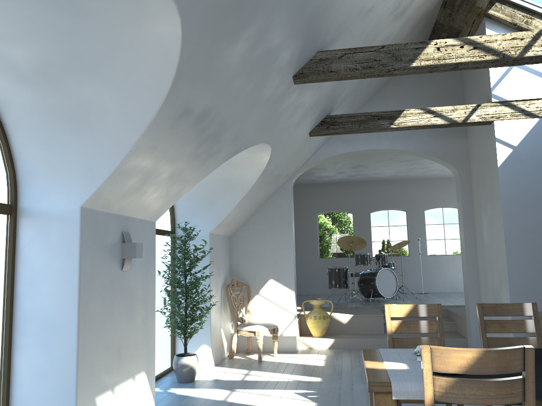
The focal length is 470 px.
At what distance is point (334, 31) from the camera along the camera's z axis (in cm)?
429

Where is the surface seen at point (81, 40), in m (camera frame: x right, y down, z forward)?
(-1.10, -0.95, 2.73)

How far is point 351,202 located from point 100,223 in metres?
9.57

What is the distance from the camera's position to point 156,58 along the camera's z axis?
2.84 metres

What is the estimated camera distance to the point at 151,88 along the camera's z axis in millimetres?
3011

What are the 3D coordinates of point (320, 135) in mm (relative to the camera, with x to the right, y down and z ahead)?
(680, -927, 6449)

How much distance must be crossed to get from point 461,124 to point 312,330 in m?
3.86

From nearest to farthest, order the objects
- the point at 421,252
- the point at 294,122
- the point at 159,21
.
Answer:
the point at 159,21 → the point at 294,122 → the point at 421,252

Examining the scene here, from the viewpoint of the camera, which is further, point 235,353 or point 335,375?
point 235,353

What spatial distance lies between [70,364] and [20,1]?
89.3 inches

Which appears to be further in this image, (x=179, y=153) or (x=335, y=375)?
(x=335, y=375)

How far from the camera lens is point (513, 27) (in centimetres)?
603

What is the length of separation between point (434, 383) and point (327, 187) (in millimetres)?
10672

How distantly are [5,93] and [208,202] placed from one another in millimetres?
3495

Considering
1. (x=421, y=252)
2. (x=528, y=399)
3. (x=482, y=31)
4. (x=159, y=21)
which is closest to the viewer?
(x=528, y=399)

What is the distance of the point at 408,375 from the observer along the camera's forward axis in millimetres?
2629

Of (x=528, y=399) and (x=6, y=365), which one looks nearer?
(x=528, y=399)

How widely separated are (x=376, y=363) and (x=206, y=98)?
218 centimetres

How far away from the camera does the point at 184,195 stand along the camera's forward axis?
253 inches

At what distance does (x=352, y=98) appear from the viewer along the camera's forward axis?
664 centimetres

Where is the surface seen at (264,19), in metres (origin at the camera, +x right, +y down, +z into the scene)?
(-0.04, -1.26, 3.22)

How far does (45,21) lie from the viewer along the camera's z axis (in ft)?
8.44

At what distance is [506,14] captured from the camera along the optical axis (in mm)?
5973
